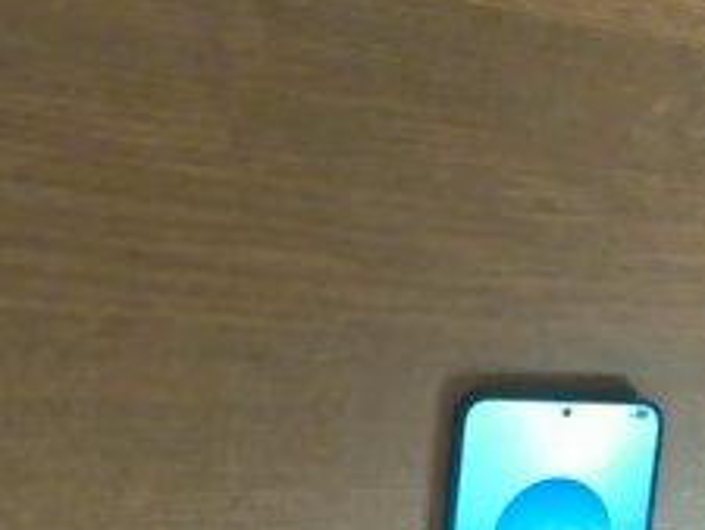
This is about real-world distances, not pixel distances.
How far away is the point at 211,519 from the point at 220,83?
0.131m

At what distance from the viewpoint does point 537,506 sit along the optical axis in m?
0.332

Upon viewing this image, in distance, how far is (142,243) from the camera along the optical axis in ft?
1.011

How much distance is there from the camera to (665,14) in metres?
0.343

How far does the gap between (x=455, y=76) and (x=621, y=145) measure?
0.063 m

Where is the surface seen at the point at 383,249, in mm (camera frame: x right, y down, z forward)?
(11, -5, 325)

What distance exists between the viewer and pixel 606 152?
1.118 feet

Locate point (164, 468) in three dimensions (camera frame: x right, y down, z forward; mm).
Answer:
(-55, 61, 313)

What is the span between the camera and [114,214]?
306 millimetres

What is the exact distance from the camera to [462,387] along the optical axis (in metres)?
0.333

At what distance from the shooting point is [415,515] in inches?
13.07

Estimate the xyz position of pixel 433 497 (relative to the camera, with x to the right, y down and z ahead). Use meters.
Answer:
(0.028, 0.077, 0.333)

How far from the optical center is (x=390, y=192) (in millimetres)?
324

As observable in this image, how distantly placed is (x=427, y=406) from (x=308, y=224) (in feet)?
0.231

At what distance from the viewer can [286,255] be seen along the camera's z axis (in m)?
0.318
